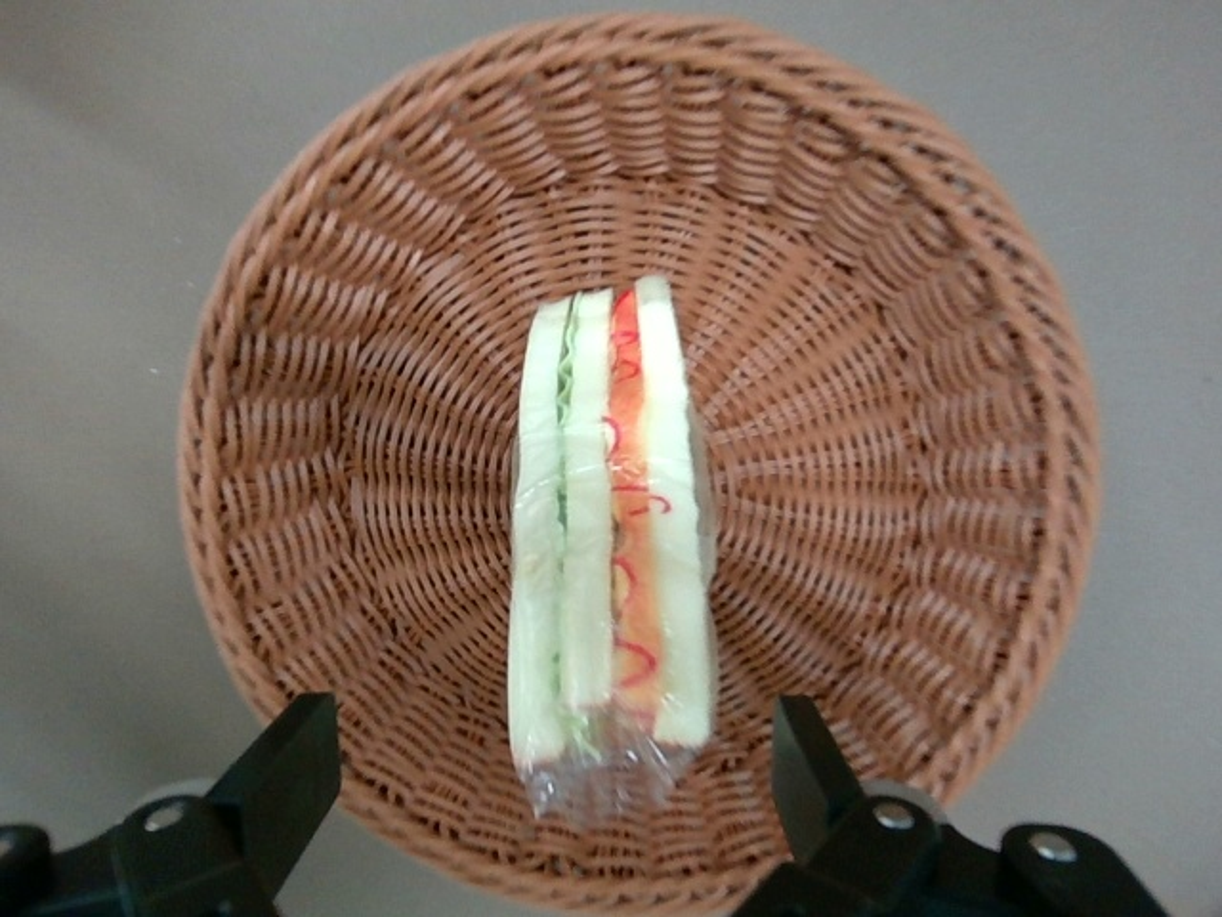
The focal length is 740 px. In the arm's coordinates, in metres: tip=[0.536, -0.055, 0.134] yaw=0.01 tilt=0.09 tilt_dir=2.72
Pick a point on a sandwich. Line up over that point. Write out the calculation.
Sandwich: at (611, 533)
Spot straight below the gripper: (566, 688)
Gap right in the picture ≈ 0.009 m
Gap up in the picture ≈ 0.033 m
Picture right, in the arm's axes = (cos(yaw), sin(yaw)) = (cos(0.01), sin(0.01)) = (1.000, 0.010)
Picture up, in the arm's axes = (-sin(yaw), cos(yaw)) = (-0.010, 1.000)
Move = gap right × picture right + gap up × picture up = 0.009 × (1.000, 0.010) + 0.033 × (-0.010, 1.000) = (0.009, 0.033) m
New position = tip + move = (0.536, -0.055) + (0.009, 0.033) = (0.545, -0.022) m
Distance to move = √(0.009² + 0.033²) = 0.034 m
Lined up to begin with (within 0.02 m)? 0.034 ≥ 0.02, so no
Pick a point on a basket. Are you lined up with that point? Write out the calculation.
Basket: at (879, 362)
Spot straight below the gripper: (566, 688)
Gap right in the picture ≈ 0.097 m
Gap up in the picture ≈ 0.075 m
Picture right, in the arm's axes = (cos(yaw), sin(yaw)) = (cos(0.01), sin(0.01)) = (1.000, 0.010)
Picture up, in the arm's axes = (-sin(yaw), cos(yaw)) = (-0.010, 1.000)
Move = gap right × picture right + gap up × picture up = 0.097 × (1.000, 0.010) + 0.075 × (-0.010, 1.000) = (0.096, 0.076) m
New position = tip + move = (0.536, -0.055) + (0.096, 0.076) = (0.632, 0.021) m
Distance to move = √(0.096² + 0.076²) = 0.122 m
Lined up (within 0.02 m)? 0.122 ≥ 0.02, so no
